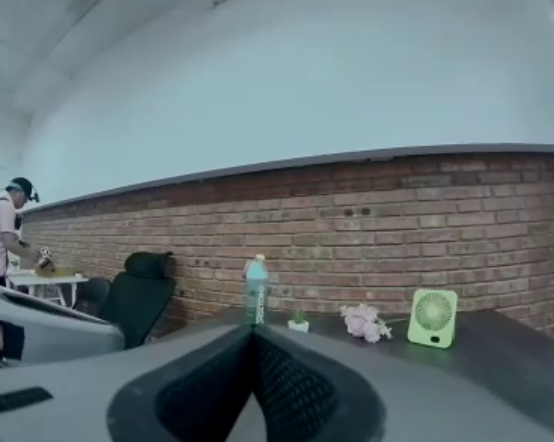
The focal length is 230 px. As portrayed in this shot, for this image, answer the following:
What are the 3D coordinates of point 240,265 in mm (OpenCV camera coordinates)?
(-184, 224, 1121)

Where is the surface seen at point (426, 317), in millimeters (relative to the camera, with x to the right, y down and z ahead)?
(454, 291, 596)

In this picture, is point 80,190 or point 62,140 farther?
point 62,140

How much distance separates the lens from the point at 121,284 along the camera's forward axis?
113.2cm

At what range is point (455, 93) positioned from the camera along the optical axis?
2.482 feet

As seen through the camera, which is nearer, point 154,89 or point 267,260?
point 267,260

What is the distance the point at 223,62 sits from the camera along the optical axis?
1.16m

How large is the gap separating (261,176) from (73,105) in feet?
8.42

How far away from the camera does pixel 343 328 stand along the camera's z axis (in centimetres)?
77.9

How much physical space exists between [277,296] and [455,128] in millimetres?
1054

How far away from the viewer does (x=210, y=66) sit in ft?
3.89

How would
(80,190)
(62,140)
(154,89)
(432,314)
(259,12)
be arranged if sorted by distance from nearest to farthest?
(432,314), (259,12), (154,89), (80,190), (62,140)

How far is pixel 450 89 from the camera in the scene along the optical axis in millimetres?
764

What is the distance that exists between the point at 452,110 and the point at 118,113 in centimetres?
212.0

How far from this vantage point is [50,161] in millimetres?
1872

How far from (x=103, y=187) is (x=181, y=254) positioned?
2.760 ft

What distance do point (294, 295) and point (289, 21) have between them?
1.48m

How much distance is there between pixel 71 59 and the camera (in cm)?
177.3

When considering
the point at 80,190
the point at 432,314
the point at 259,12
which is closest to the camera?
the point at 432,314

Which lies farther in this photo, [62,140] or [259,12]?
[62,140]

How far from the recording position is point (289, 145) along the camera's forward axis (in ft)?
3.18

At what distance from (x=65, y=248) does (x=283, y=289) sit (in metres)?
2.24

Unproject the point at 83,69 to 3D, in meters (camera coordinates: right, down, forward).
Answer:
(-2.356, -1.884, 1.922)
